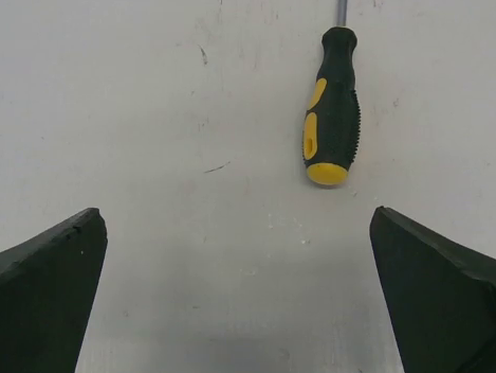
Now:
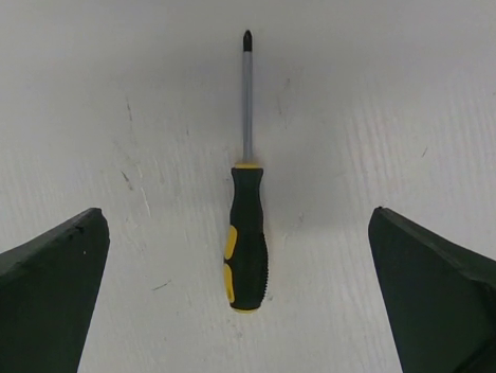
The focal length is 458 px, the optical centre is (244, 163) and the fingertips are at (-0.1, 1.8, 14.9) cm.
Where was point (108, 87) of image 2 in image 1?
out of view
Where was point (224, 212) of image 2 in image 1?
[308, 82]
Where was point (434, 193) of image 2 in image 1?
out of view
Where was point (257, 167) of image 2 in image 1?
[351, 31]
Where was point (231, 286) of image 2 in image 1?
[313, 135]
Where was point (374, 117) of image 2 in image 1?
[473, 16]
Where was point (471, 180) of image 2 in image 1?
out of view
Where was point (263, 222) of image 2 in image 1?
[355, 84]
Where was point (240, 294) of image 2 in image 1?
[325, 144]
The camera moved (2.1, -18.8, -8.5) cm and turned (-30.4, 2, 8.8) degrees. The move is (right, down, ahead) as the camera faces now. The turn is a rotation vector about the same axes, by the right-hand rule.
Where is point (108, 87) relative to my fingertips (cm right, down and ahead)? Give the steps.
Match in image 1: out of view, so can't triangulate
Depth by eye ≈ 26.9 cm
Right of the camera = (x - centre x) × depth / focal length = (108 - 244) × 26.9 / 458 = -8.0 cm
Down from the camera = (y - centre y) × depth / focal length = (87 - 163) × 26.9 / 458 = -4.5 cm
From the fingertips = (right, down, depth) - fingertips = (-8.0, -4.5, 26.9) - (-0.1, 1.8, 14.9) = (-7.9, -6.3, 12.0) cm
Would closing now pinch that exact spot? no
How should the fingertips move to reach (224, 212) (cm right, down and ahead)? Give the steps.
Match in image 1: (308, 82)
Lens distortion: small
With the camera's turn undone = (308, 82) rotated by (30.4, -2, -8.8) degrees = (268, -237)
Parallax in y = -237 - 212 = -449 px
Pixels from centre = -237 - 163 = -400 px
Depth = (focal length × move down - pixels from centre × move ahead) / parallax = (458 × (-18.8) - (-400) × (-8.5)) / (-449) = (-8610.4 - 3400) / (-449) = -12010.4 / (-449) = 26.7 cm
Right of the camera = (x - centre x) × depth / focal length = (224 - 244) × 26.7 / 458 = -1.2 cm
Down from the camera = (y - centre y) × depth / focal length = (212 - 163) × 26.7 / 458 = 2.9 cm
From the fingertips = (right, down, depth) - fingertips = (-1.2, 2.9, 26.7) - (-0.1, 1.8, 14.9) = (-1.1, 1.1, 11.8) cm
Would closing now pinch that exact spot? no
